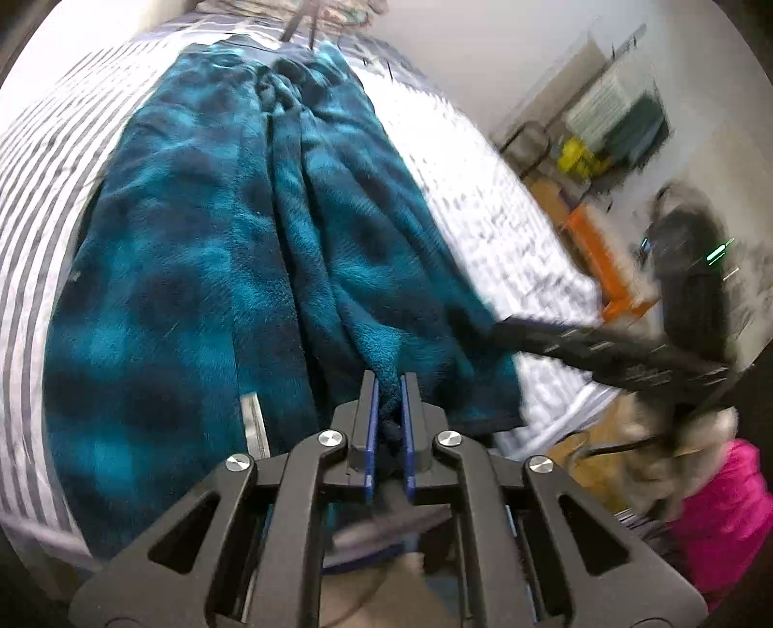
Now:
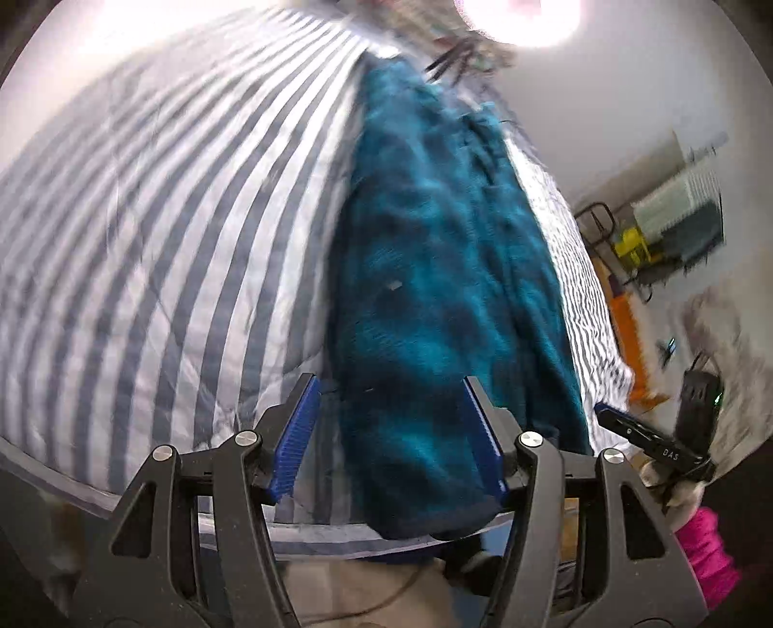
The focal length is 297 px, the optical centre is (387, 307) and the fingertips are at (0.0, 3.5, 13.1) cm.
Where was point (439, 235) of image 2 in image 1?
[157, 196]
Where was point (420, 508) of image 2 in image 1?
[98, 532]
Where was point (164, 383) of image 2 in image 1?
out of view
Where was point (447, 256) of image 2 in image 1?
[163, 216]
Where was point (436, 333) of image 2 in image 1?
[124, 316]
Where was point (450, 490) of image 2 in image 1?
[129, 512]
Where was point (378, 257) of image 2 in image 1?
[77, 254]
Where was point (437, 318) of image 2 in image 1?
[129, 296]
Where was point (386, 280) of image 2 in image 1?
[75, 274]
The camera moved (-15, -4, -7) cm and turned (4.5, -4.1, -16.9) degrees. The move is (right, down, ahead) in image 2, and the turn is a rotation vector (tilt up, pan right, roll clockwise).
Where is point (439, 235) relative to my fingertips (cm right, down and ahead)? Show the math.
In image 1: (157, 196)
Lens distortion: too large to triangulate
Depth by eye ≈ 20.8 cm
Right of the camera ≈ 3.8 cm
Down from the camera ≈ -5.2 cm
From the fingertips = (right, down, depth) - fingertips = (3.8, -5.2, 20.8) - (0.0, 3.5, 13.1) = (3.8, -8.7, 7.7) cm
If I closed now, would that point be between the fingertips? no
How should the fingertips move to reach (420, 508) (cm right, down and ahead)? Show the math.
In image 1: (98, 532)
Lens distortion: too large to triangulate
Depth by eye ≈ 12.1 cm
Right of the camera ≈ 1.6 cm
Down from the camera ≈ 9.9 cm
From the fingertips = (right, down, depth) - fingertips = (1.6, 9.9, 12.1) - (0.0, 3.5, 13.1) = (1.6, 6.4, -1.0) cm
If I closed now, would that point be between the fingertips? no
